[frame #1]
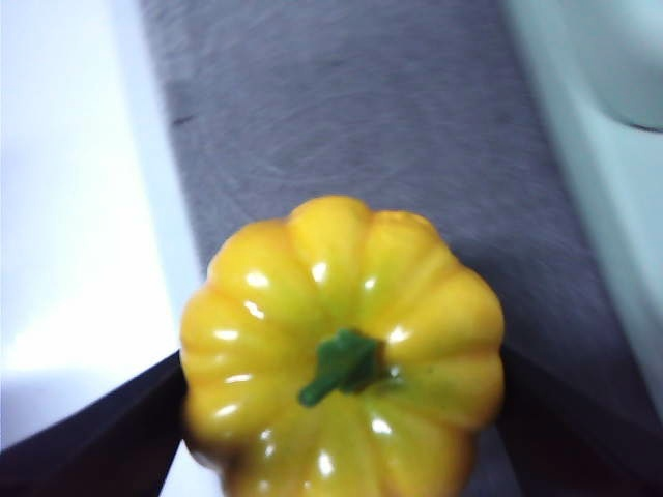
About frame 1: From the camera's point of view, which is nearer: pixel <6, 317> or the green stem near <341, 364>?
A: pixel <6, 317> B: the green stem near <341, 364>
B
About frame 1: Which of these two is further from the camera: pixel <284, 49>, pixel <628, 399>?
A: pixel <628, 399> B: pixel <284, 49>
B
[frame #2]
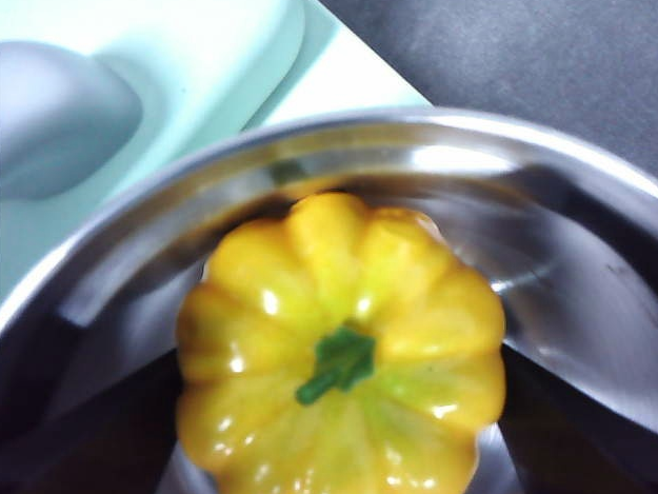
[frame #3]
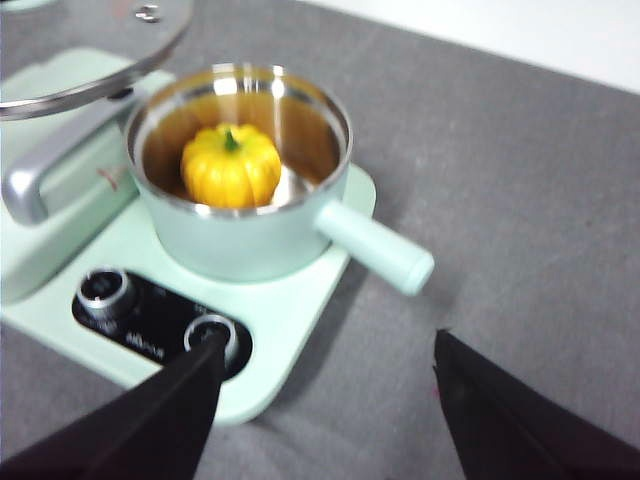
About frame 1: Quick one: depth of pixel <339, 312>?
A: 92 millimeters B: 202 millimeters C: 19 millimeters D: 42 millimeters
A
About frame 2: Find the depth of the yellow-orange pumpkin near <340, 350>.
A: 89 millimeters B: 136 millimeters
A
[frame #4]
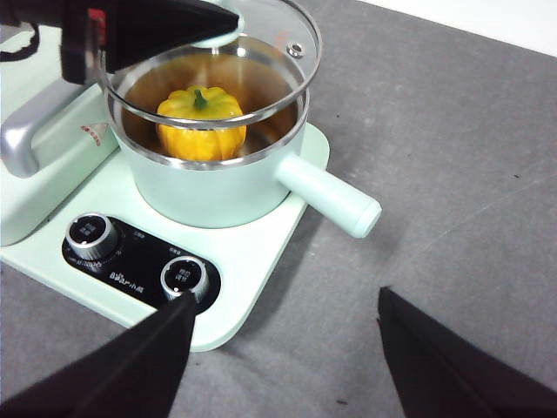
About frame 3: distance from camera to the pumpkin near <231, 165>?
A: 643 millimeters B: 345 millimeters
B
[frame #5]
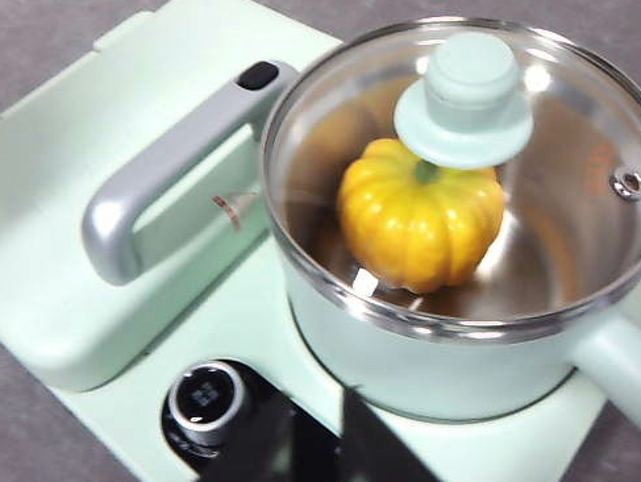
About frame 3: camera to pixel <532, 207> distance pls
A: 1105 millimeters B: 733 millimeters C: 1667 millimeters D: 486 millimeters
D
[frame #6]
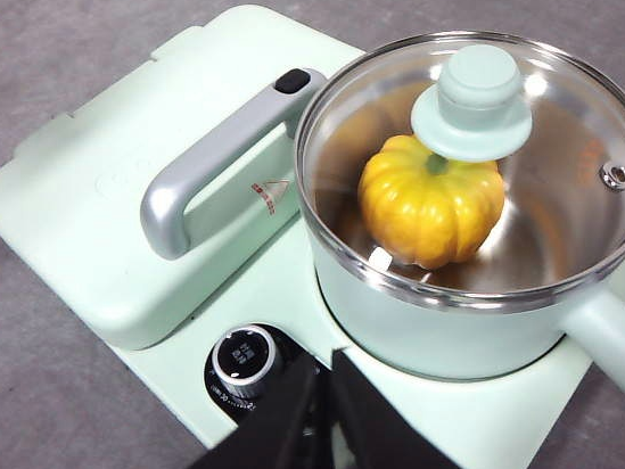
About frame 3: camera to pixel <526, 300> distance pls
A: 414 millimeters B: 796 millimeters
A
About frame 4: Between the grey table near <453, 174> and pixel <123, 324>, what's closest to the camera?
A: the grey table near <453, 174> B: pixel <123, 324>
B
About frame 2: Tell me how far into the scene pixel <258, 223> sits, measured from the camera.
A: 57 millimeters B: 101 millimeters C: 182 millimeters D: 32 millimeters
B
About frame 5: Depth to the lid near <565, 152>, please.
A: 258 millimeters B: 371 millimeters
A
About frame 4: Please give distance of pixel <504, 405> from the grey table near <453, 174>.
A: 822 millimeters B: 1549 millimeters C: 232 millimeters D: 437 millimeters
D
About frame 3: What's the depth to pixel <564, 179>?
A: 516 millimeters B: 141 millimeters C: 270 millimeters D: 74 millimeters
A
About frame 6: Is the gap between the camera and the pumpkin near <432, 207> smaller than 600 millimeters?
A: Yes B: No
A
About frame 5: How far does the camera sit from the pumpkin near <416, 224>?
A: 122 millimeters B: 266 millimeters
B
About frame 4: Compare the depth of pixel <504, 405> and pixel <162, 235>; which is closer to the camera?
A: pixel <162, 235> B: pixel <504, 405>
B
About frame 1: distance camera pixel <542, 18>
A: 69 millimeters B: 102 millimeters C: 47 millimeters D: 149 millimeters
D
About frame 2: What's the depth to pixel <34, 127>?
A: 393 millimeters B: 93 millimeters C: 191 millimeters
B
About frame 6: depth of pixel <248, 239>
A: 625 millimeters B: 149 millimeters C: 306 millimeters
C
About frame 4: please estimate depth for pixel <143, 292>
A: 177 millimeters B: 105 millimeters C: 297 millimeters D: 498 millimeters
C
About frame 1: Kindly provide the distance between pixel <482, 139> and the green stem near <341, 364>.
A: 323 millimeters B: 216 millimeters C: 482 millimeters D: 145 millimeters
D
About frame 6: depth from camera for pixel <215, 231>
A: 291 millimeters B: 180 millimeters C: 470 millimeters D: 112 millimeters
A
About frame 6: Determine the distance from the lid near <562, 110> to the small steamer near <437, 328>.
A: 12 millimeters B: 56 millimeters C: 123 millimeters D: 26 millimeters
C
